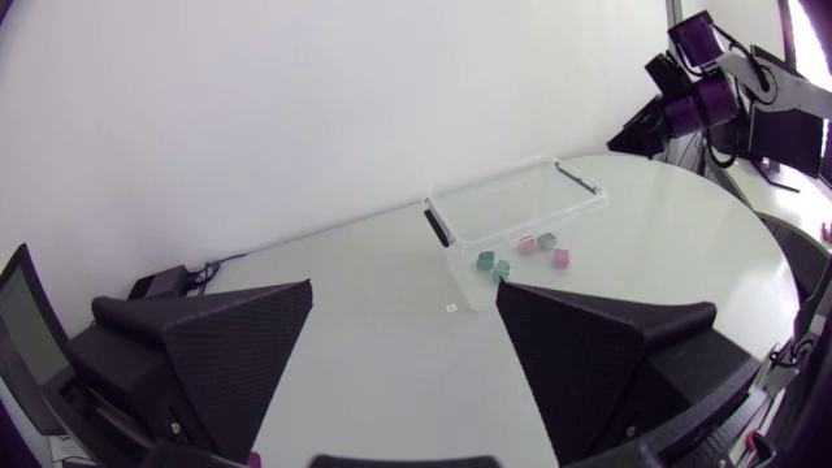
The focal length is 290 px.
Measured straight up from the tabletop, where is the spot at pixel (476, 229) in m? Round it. 0.07
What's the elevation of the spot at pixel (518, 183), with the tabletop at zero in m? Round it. 0.13
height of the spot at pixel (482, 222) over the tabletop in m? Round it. 0.08
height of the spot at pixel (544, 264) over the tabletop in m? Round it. 0.03
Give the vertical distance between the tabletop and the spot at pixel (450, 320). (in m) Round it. 0.00
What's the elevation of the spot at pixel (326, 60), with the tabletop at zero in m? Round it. 0.43
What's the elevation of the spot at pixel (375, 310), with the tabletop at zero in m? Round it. 0.00
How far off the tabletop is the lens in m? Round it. 0.42
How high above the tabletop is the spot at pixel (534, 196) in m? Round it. 0.09
